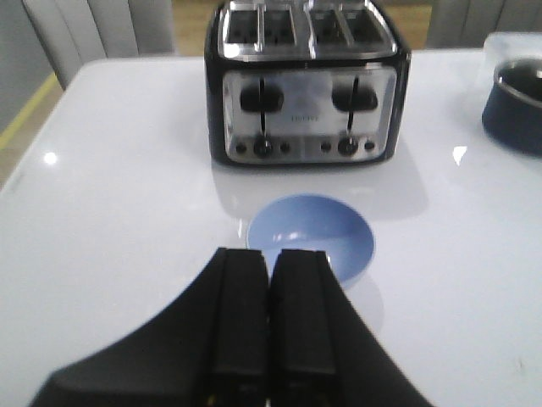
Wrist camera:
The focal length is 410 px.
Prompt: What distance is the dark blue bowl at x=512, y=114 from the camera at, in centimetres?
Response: about 60.8 cm

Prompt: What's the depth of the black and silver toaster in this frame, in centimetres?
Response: about 50.1 cm

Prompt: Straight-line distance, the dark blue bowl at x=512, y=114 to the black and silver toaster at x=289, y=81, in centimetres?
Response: about 34.6 cm

